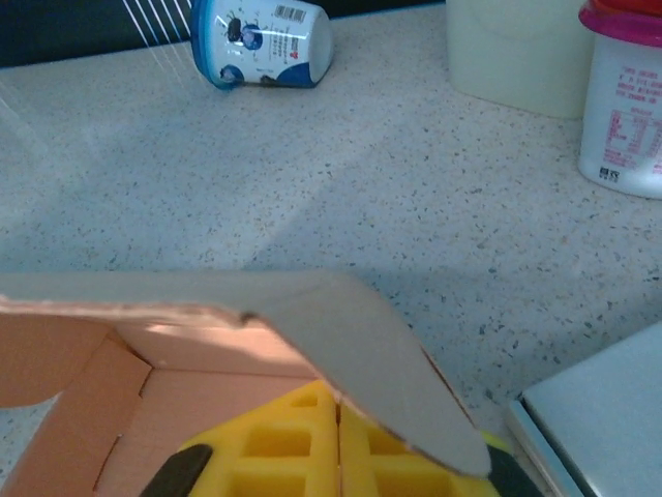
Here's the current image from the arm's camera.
[request] If the cup were picked up and set down at the cardboard seen at 152,356, which way would it have moved across the image: left or right?
[reply] left
[request] Which is it for the cardboard seen at 152,356 to reach the cup: farther from the camera, or closer to it?
[reply] farther
[request] Which vertical direction in the frame gets the cup over to the cardboard seen at 152,356?
[reply] down
